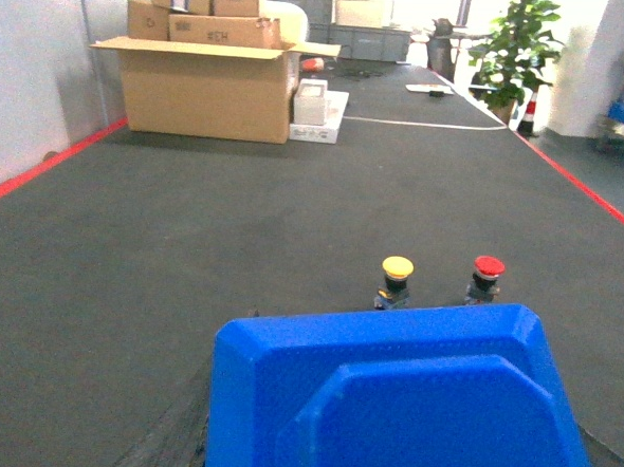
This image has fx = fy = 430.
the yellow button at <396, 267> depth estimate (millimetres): 556
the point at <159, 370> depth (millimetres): 494
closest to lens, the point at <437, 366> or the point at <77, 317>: point at <437, 366>
